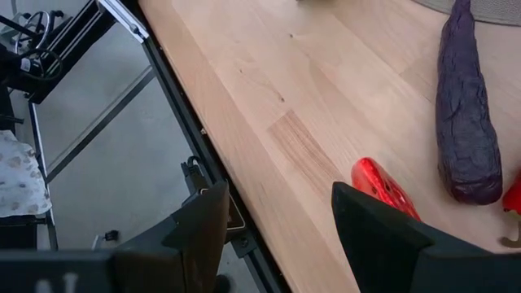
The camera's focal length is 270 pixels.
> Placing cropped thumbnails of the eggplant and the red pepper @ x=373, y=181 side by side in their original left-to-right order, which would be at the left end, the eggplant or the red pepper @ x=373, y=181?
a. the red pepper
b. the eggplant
a
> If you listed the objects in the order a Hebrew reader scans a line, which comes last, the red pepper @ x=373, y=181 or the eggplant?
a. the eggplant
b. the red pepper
b
